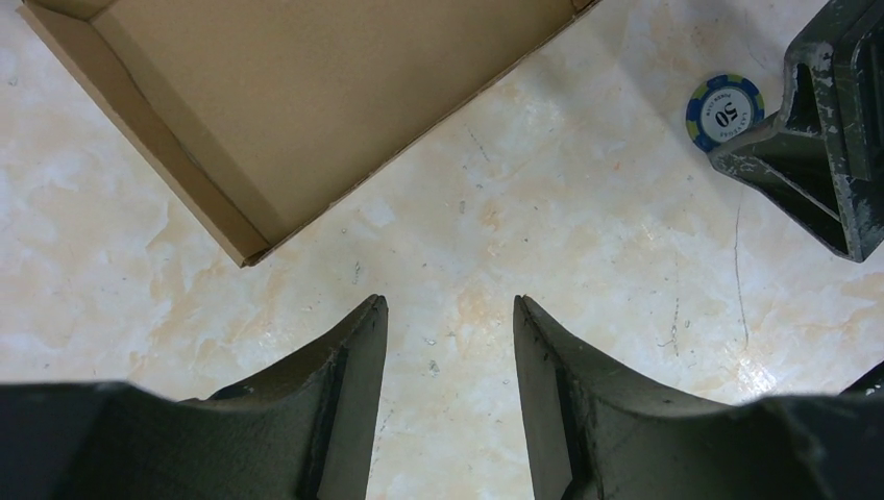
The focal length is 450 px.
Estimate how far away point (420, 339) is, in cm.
23.4
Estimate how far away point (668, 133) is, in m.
0.23
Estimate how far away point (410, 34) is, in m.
0.21
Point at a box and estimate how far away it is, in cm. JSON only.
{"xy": [268, 96], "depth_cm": 21.0}
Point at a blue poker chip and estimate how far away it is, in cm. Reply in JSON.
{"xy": [726, 106], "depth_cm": 22.5}
